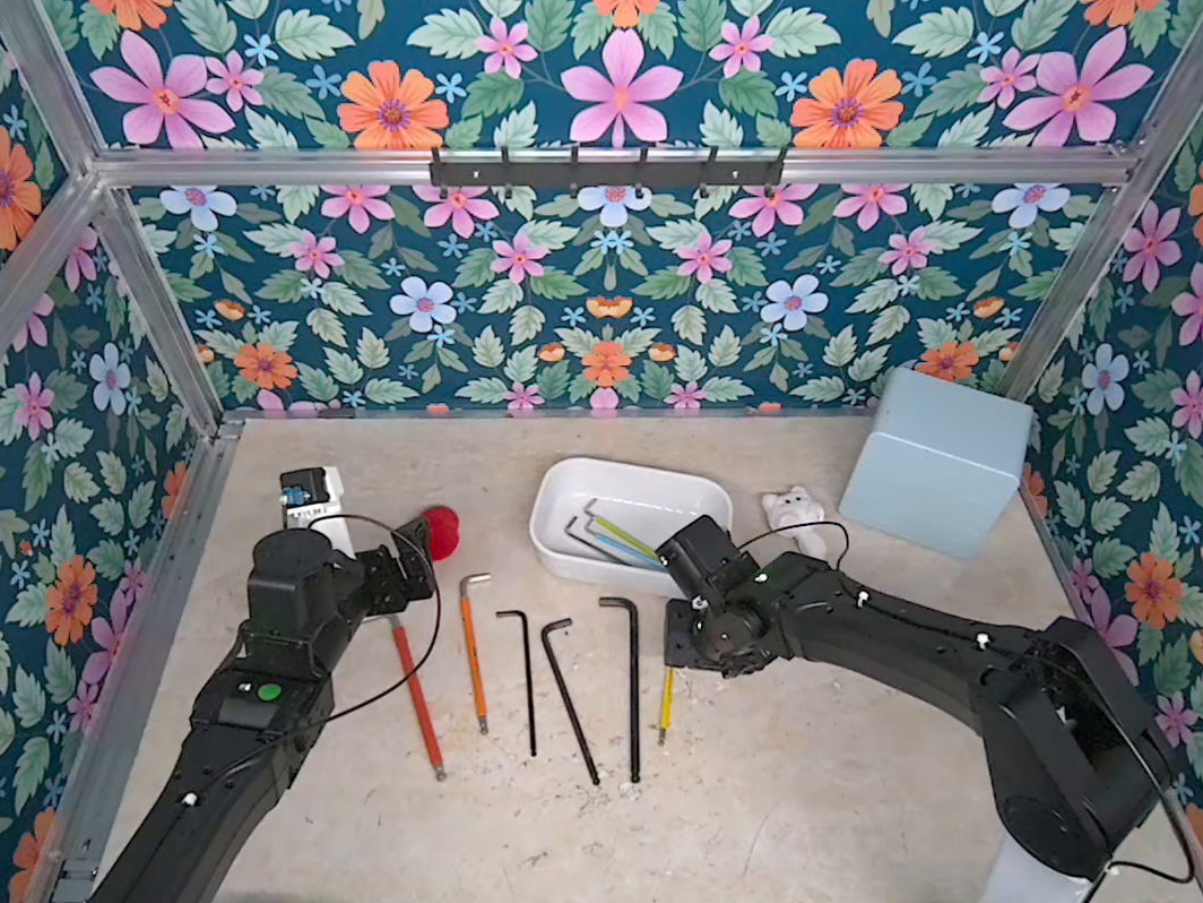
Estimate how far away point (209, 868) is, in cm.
56.1
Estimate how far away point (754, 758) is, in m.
0.903
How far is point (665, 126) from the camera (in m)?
0.930
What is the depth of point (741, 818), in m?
0.865
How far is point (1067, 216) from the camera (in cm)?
101.9
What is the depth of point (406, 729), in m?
0.928
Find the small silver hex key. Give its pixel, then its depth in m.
(568, 529), 1.096 m
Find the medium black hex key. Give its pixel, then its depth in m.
(567, 693), 0.952 m
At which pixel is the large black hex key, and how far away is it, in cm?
(637, 738), 91.2 cm
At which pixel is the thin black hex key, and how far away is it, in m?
(499, 612), 1.017 m
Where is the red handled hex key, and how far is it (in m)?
(440, 772), 0.892 m
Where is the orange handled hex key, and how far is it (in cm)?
(477, 576), 105.0 cm
